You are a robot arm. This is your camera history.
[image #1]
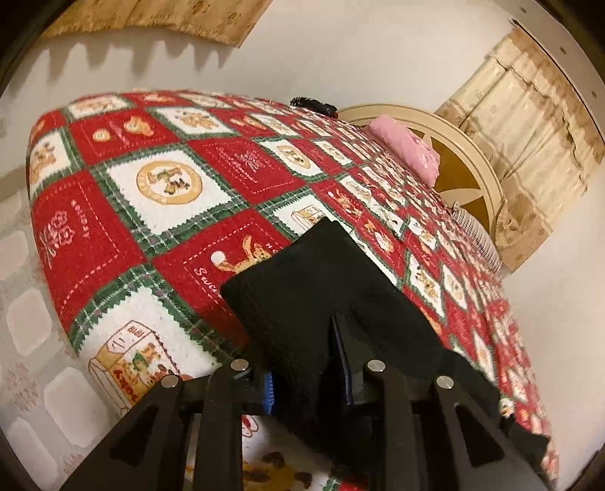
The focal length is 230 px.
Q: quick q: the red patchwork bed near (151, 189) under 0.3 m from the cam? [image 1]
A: yes
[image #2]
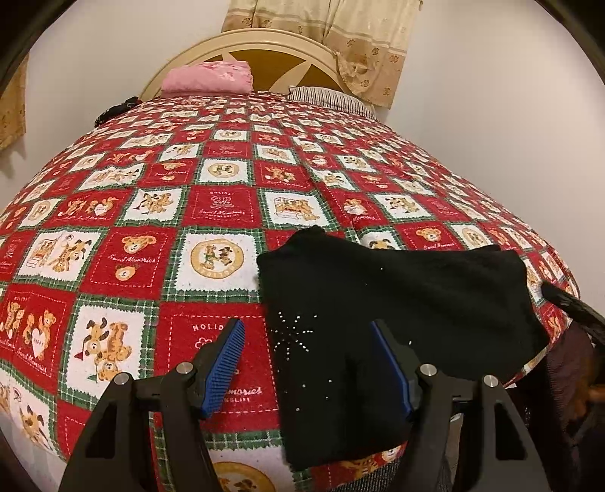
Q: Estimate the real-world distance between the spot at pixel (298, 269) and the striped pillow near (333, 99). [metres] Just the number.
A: 1.552
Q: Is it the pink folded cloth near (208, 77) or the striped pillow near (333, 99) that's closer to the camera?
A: pink folded cloth
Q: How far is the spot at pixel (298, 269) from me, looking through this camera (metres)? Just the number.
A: 0.177
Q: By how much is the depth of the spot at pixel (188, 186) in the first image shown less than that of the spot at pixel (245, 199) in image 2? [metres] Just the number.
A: 0.138
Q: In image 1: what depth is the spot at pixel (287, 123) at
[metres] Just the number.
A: 0.415
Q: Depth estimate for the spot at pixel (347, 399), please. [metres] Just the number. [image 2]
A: 0.117
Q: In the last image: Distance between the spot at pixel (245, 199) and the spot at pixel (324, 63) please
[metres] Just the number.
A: 1.741
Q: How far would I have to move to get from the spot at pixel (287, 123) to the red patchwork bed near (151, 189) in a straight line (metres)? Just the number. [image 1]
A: 0.374
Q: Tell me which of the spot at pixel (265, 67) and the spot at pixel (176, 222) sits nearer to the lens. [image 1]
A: spot at pixel (176, 222)
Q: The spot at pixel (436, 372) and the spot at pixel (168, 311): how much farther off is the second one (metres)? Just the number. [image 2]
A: 0.087
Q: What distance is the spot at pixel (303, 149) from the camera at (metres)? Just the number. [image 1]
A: 0.348
